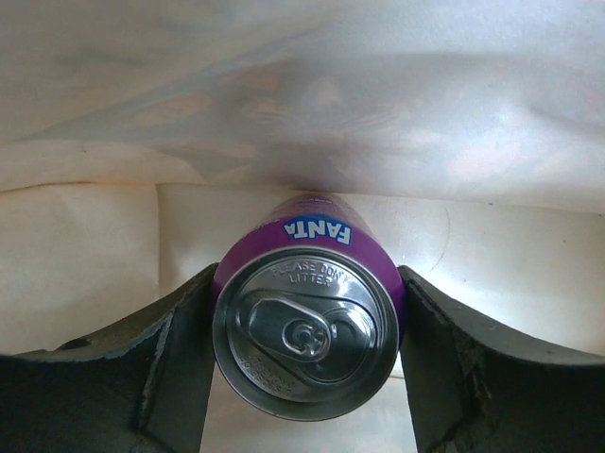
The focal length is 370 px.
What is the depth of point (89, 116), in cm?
21.0
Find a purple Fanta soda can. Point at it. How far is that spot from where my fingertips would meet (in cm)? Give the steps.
Where the fingertips would meet: at (309, 274), depth ≈ 14.9 cm
Purple Fanta soda can: at (307, 290), depth ≈ 10.2 cm
Ahead = object depth - fingertip depth = 10.2 - 14.9 = -4.7 cm
Right of the fingertips ≈ -0.1 cm
Down from the fingertips ≈ -0.2 cm
Total distance = √(ahead² + right² + down²) = √((-4.7)² + (-0.1)² + (-0.2)²) = 4.7 cm
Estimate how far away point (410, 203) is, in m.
0.207
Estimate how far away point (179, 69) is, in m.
0.202
